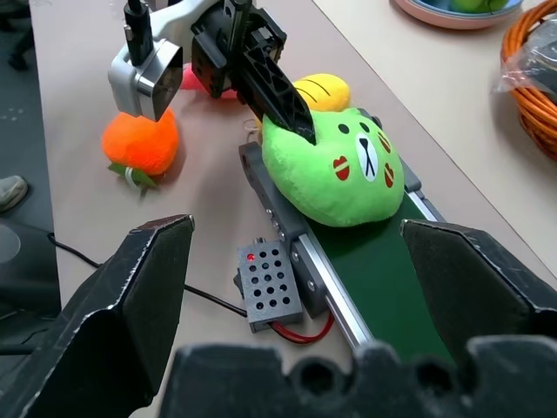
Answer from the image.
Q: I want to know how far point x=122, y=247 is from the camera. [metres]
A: 0.071 m.
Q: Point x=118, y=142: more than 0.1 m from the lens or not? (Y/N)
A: Y.
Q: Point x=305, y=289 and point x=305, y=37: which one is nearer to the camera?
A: Point x=305, y=289.
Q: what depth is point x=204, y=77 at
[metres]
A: 0.236 m.
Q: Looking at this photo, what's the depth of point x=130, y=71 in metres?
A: 0.187 m.
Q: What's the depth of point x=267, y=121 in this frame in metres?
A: 0.225 m.
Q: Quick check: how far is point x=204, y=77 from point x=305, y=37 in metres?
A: 0.269 m.
